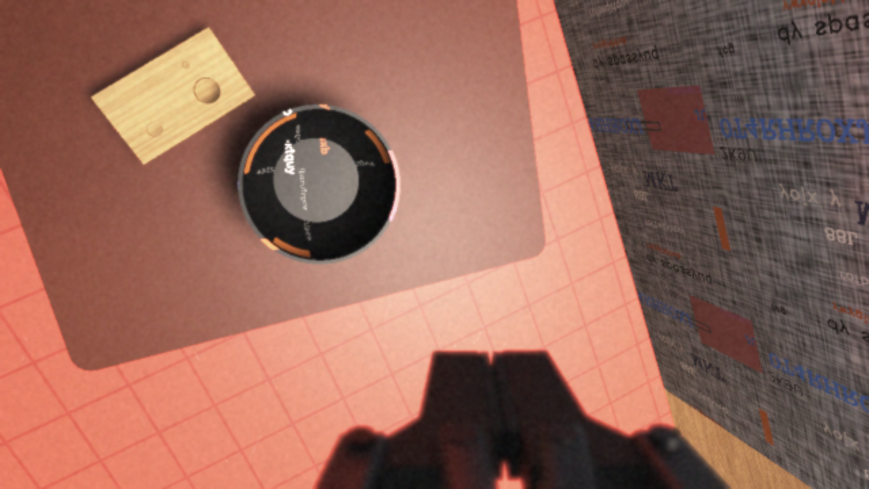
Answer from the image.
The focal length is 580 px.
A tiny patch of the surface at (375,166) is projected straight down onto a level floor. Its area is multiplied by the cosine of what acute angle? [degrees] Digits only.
58
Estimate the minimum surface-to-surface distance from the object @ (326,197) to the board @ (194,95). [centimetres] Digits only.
2.8
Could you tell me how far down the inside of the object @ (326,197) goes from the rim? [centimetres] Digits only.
3.9
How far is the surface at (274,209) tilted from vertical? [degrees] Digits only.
39
